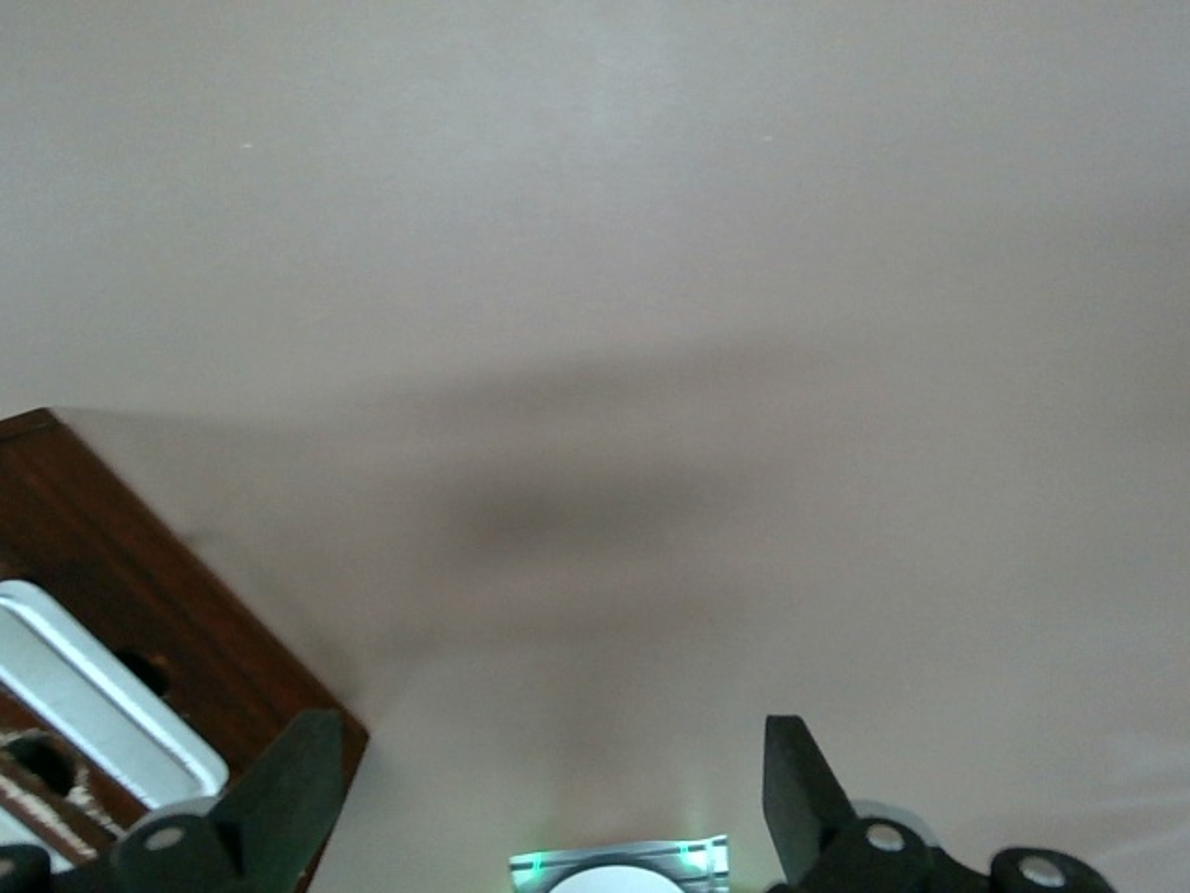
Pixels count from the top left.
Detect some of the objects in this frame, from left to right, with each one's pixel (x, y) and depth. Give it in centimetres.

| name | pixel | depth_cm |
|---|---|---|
| silver metal bar | [49, 661] | 39.6 |
| dark brown wooden box | [69, 527] | 46.6 |

